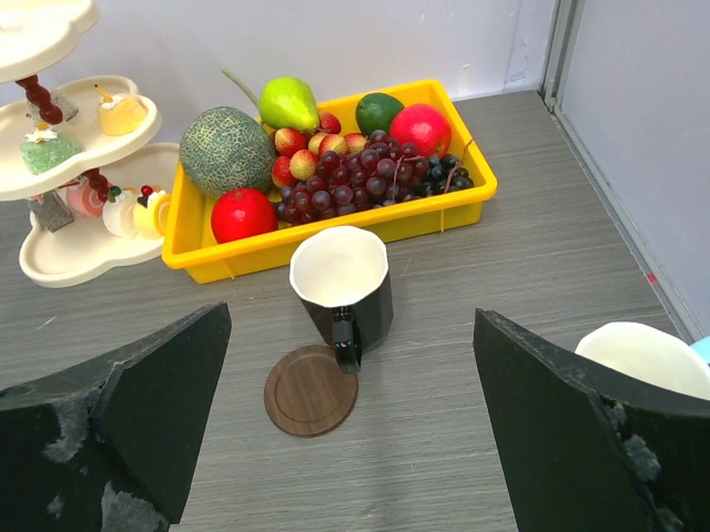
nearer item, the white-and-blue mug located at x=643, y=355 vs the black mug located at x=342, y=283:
The white-and-blue mug
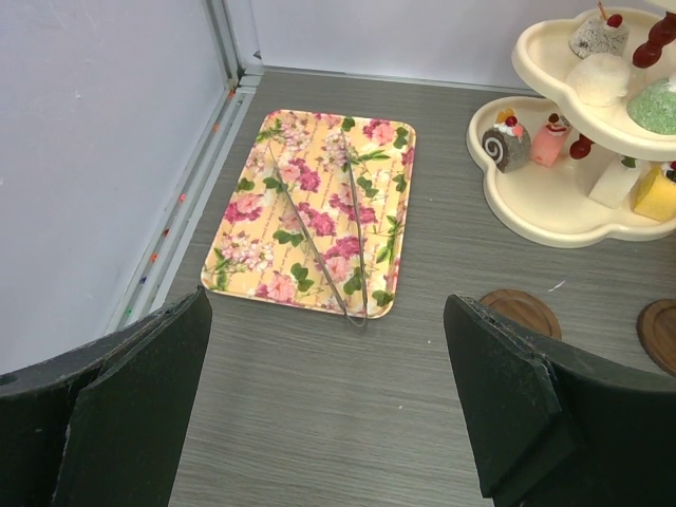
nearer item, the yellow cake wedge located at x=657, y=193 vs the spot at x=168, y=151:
The yellow cake wedge located at x=657, y=193
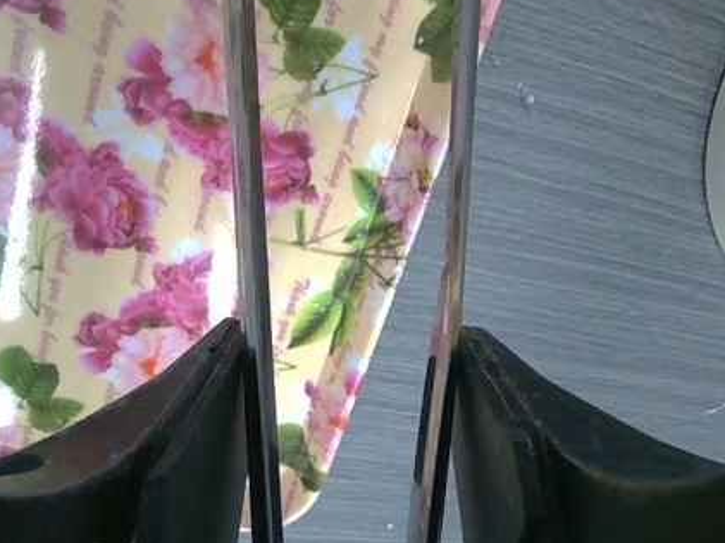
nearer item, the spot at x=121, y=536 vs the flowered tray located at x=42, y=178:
The spot at x=121, y=536
